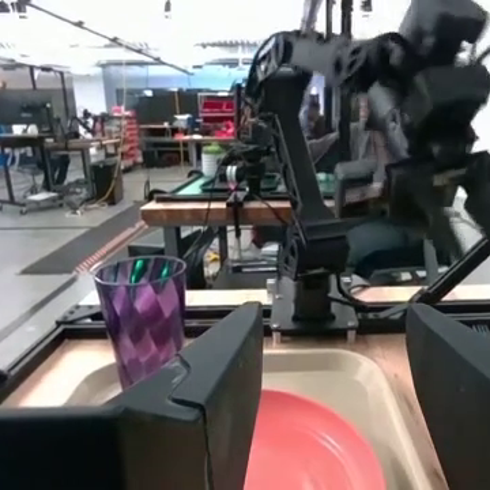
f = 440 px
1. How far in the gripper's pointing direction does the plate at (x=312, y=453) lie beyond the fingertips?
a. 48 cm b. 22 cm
b
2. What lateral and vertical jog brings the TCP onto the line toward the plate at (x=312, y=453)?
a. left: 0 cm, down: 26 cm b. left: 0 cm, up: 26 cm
a
